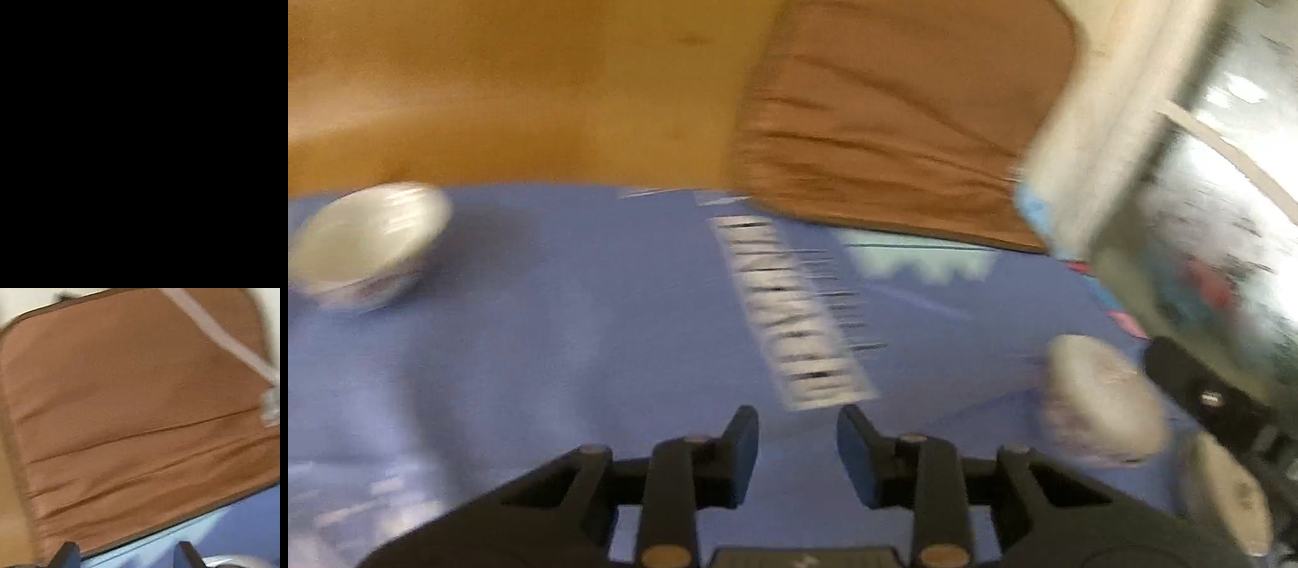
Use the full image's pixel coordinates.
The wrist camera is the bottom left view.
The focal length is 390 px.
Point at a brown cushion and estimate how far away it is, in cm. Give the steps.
Pixel: (135, 416)
Edge pixels: (9, 451), (247, 367)
Size in pixels = √((247 − 9)² + (451 − 367)²) = 252 px
Actual size ≈ 34.8 cm
Depth = focal length × actual size / size in pixels = 390 × 34.8 / 252 = 53.9 cm
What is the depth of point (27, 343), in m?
0.473
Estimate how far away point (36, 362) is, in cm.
47.8
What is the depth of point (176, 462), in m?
0.516
